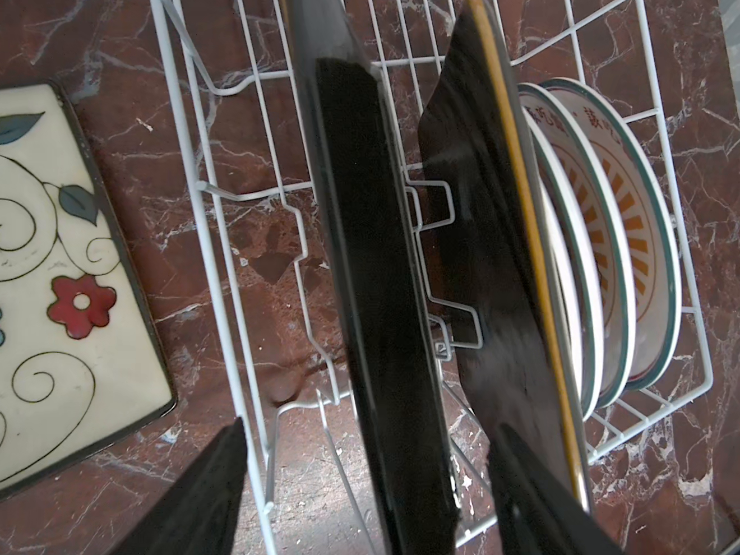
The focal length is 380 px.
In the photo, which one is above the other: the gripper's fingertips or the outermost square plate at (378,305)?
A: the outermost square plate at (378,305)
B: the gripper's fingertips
A: the outermost square plate at (378,305)
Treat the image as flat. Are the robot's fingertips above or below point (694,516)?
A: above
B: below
A: above
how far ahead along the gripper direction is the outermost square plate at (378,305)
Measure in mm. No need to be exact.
12 mm
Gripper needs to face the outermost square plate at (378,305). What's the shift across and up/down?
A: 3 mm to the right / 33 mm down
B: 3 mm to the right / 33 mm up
B: 3 mm to the right / 33 mm up
